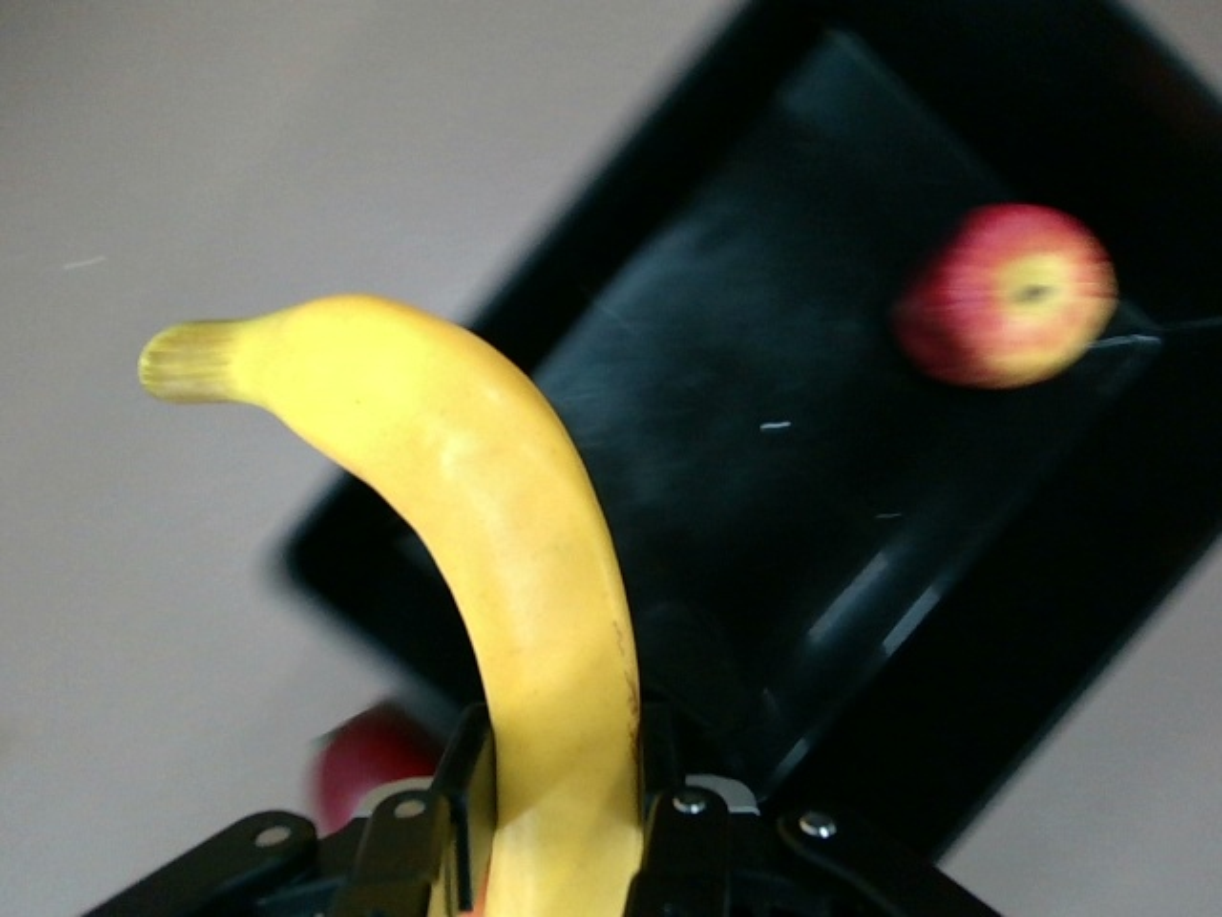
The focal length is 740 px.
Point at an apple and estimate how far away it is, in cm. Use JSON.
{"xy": [1016, 295], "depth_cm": 27.6}
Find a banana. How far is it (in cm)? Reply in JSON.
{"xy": [392, 390], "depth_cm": 13.2}
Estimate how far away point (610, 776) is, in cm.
13.3
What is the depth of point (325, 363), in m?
0.14
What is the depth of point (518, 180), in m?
0.33
